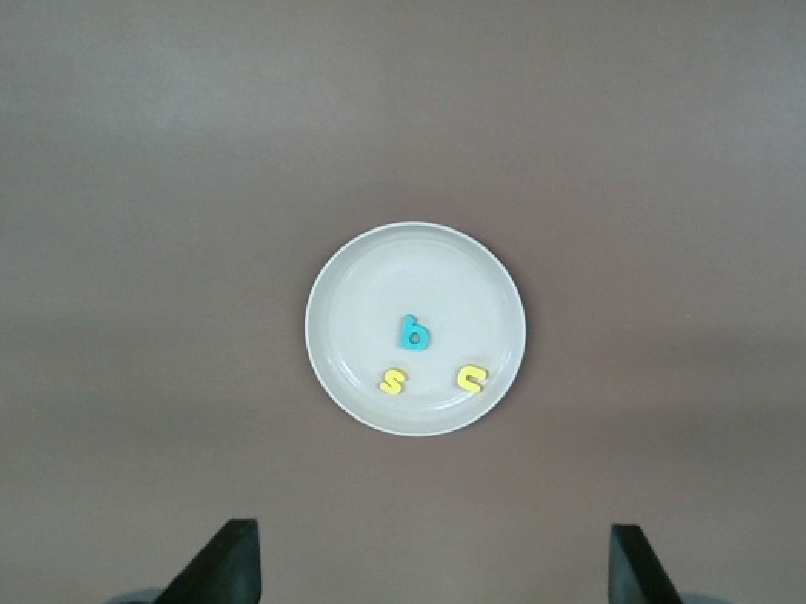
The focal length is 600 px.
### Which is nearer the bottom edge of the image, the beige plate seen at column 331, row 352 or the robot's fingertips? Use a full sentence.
The robot's fingertips are closer to the bottom edge than the beige plate seen at column 331, row 352.

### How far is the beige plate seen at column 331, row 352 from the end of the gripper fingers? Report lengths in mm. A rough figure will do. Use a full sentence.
The distance separating the beige plate from the fingertips is 412 millimetres.

